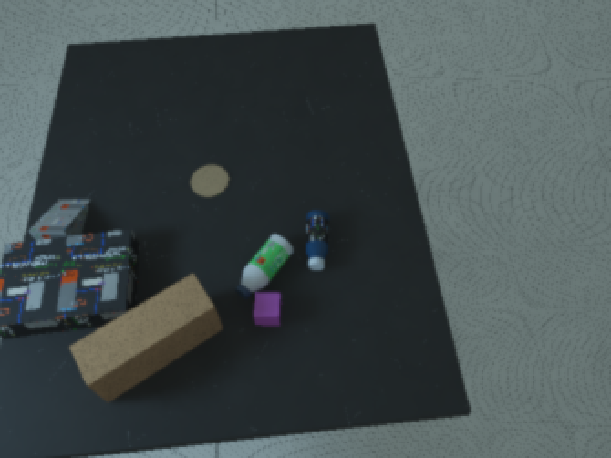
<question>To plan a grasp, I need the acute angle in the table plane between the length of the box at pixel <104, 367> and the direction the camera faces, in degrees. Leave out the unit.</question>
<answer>57</answer>
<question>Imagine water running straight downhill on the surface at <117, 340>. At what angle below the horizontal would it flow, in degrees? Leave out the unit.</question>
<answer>0</answer>
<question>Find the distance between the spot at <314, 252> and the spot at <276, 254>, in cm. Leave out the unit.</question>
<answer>7.7</answer>
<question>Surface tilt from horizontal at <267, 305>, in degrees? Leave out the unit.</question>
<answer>0</answer>
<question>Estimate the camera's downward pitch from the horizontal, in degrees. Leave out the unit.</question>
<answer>60</answer>
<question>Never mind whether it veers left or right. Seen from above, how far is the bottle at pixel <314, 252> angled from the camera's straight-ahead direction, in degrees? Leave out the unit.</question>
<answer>4</answer>
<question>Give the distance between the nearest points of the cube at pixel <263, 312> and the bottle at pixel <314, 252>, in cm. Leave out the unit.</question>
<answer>8.6</answer>
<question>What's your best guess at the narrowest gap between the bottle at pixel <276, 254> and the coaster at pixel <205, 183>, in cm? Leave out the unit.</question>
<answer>17.8</answer>
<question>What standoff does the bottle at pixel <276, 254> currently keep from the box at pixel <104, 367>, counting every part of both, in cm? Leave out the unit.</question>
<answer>5.6</answer>
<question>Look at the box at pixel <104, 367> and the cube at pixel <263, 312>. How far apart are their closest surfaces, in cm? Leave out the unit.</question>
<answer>6.2</answer>
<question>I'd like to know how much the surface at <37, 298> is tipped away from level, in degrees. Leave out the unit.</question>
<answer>0</answer>
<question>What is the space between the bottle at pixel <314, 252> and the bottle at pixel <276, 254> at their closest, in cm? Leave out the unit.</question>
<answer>2.6</answer>
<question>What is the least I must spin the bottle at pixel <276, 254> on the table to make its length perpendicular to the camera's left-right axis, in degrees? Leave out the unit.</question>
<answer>37</answer>
